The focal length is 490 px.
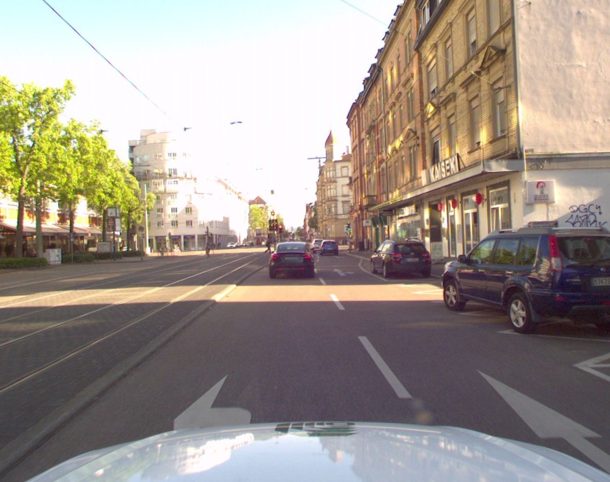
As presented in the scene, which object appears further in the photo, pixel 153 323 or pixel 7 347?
pixel 153 323

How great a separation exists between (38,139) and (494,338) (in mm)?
39636

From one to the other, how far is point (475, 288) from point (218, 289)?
8428mm

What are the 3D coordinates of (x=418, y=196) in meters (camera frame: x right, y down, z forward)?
(6.26, -2.44, 26.86)

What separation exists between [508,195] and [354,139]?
43.9 m

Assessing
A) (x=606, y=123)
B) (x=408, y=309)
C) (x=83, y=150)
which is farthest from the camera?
(x=83, y=150)

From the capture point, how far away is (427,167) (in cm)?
2887

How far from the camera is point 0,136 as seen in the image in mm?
34915

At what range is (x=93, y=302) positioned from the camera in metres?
12.9

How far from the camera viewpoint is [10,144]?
38.4 meters

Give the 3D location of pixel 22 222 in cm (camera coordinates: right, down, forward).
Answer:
(-2207, -145, 3842)

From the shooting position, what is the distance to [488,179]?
19.2 meters

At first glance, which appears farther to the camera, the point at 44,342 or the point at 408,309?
the point at 408,309

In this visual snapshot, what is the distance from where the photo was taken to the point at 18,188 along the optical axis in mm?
37913

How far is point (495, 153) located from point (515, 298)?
1229 cm

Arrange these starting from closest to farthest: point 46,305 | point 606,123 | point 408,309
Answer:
1. point 408,309
2. point 46,305
3. point 606,123

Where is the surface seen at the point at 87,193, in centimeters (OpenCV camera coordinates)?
(-2193, -478, 4964)

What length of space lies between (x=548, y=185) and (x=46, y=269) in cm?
3540

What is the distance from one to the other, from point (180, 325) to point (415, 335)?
405 centimetres

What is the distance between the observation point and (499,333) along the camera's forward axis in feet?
26.1

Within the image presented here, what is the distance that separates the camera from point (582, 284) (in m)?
7.21

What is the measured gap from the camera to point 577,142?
16729 millimetres

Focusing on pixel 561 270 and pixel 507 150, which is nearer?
pixel 561 270
